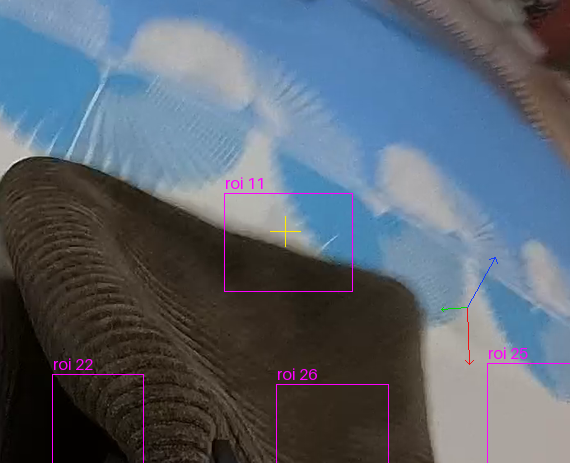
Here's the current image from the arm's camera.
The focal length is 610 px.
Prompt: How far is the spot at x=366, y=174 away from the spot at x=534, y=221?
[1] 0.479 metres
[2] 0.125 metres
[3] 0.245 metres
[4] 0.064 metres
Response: 1

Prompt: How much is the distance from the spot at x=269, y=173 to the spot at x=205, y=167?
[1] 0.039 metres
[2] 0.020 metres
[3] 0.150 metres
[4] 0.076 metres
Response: 4

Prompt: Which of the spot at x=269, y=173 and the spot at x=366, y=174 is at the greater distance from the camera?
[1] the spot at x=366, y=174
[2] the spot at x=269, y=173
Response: 1

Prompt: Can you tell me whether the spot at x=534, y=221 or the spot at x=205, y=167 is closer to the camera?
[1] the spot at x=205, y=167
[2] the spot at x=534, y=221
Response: 1

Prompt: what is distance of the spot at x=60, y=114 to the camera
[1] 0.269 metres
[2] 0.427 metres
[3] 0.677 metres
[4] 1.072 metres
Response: 2

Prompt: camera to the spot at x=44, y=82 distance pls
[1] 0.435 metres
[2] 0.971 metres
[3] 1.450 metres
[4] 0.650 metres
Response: 1

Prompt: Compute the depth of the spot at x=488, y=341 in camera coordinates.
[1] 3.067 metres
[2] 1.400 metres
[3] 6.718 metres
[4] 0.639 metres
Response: 4

